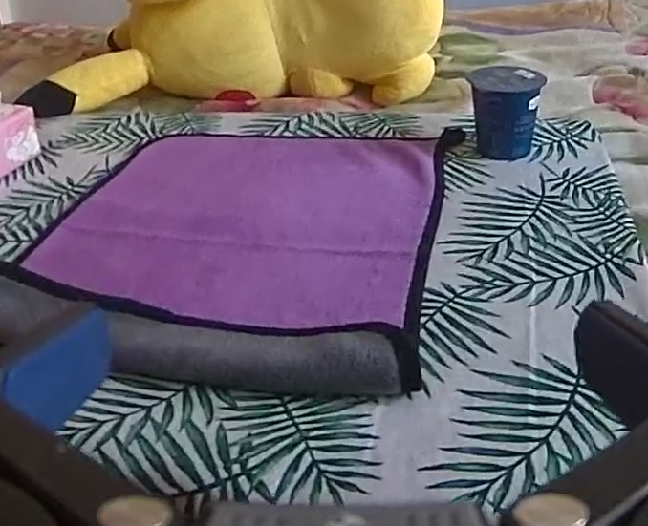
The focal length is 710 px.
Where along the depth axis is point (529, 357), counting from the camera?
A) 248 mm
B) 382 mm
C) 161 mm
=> B
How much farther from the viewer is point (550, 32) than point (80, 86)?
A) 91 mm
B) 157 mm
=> B
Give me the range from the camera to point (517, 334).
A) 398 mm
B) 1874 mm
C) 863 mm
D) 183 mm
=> A
